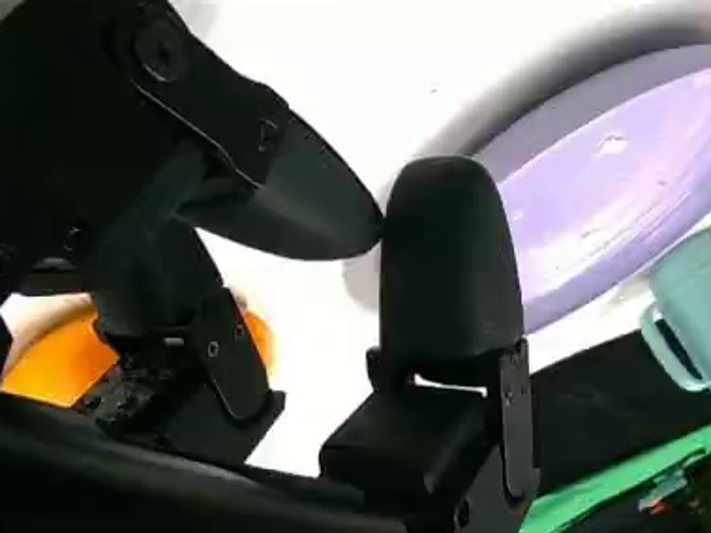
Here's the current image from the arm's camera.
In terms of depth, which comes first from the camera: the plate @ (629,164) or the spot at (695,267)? The plate @ (629,164).
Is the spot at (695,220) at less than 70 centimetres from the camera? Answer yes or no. Yes.
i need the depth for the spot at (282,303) 28.9 centimetres.
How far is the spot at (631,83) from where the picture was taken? 23.3 centimetres.
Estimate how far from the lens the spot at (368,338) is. 36.2 centimetres.
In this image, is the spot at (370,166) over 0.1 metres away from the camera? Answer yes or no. Yes.
